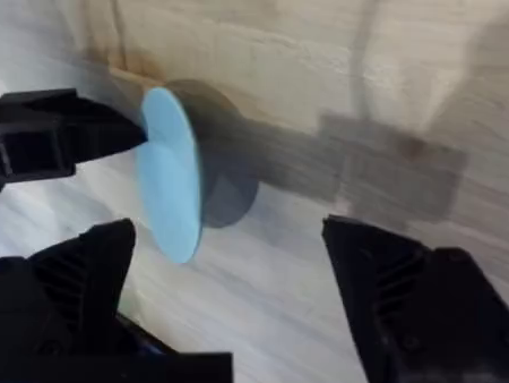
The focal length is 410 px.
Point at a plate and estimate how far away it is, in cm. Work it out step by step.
Position in the image: (170, 171)
Endpoints: (162, 88), (175, 262)
Size in the image = √((175 − 162)² + (262 − 88)²) = 174 px
Real size ≈ 11.2 cm
Depth = focal length × real size ÷ size in the image = 410 × 11.2 ÷ 174 = 26.4 cm
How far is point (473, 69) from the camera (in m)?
0.172
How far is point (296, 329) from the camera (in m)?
0.309
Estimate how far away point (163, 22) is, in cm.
25.3
